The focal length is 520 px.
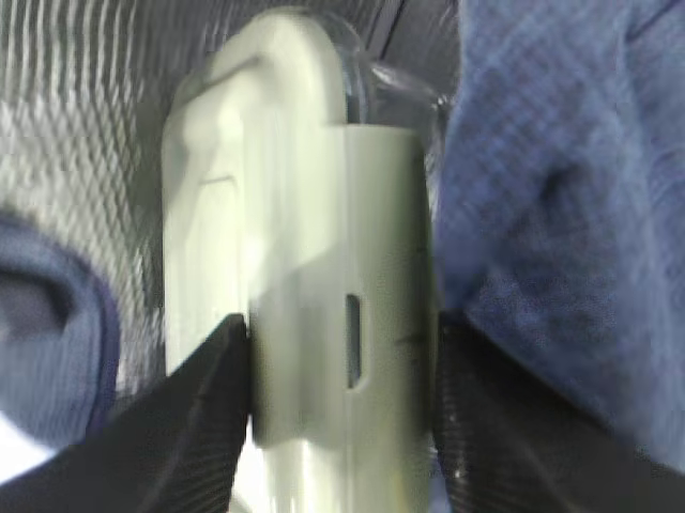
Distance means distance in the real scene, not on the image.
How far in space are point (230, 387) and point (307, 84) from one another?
0.06m

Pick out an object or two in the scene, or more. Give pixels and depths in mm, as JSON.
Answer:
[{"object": "lunch box", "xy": [322, 246], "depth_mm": 98}]

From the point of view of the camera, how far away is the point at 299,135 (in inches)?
3.92

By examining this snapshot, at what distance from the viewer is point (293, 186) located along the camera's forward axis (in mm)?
100

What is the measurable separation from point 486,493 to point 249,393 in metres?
0.06

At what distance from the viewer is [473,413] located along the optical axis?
0.306 ft

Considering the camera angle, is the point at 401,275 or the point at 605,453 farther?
the point at 401,275

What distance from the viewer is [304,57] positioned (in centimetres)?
10.0

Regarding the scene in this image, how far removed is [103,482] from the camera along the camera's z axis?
62mm

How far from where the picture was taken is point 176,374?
0.09 metres

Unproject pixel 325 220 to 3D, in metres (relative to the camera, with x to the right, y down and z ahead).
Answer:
(-0.004, -0.003, 0.097)

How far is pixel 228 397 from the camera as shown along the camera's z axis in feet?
0.33

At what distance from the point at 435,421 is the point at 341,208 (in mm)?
53

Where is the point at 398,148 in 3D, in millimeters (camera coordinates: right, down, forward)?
(10, -17, 101)

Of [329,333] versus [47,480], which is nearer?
[47,480]

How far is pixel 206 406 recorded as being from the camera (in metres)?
0.09

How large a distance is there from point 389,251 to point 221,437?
0.151ft
